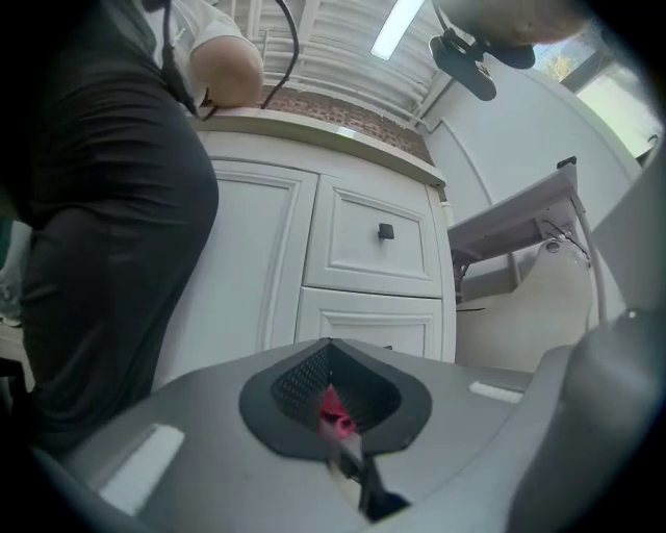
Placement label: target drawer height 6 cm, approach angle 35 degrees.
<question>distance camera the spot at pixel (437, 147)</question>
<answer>Around 1420 millimeters.</answer>
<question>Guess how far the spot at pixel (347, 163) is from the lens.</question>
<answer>318 millimeters from the camera.</answer>
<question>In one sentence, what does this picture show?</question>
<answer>It shows a low view past a grey gripper toward white cabinetry in a room, with a person in dark trousers standing on the left.</answer>
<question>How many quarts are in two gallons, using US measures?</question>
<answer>Eight quarts</answer>
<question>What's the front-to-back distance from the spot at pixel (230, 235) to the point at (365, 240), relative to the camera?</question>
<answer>59 millimeters.</answer>
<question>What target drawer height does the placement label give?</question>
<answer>The label gives a target drawer height of 6 cm.</answer>
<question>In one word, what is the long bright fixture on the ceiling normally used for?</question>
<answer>Lighting</answer>
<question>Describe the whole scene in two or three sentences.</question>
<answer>A wide, low view shows a white cabinet with panelled fronts and a dark square knob, with a person in dark trousers standing at the left. In the foreground is a grey gripper with a dark, textured opening and something pinkish-red at its centre. A lit ceiling light, some brickwork and a raised, tilted table-like surface are also visible.</answer>
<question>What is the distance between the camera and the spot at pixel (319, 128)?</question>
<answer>That's 275 millimeters.</answer>
